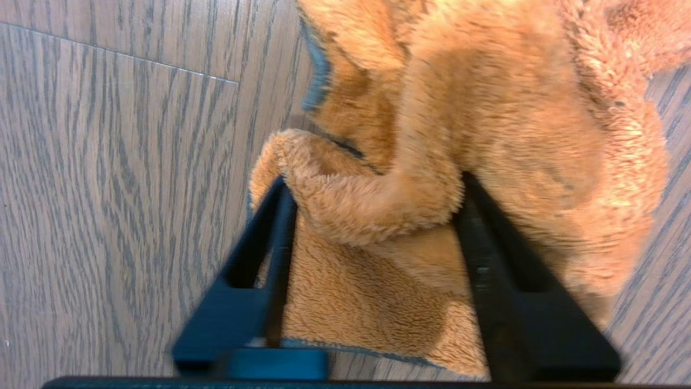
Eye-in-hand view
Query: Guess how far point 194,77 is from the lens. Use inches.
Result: 5.5 in
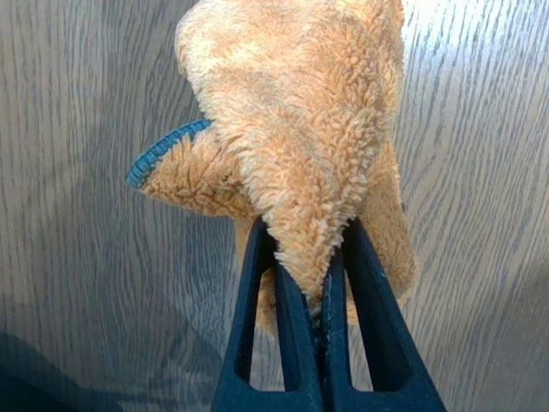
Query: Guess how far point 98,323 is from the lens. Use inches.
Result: 19.5 in
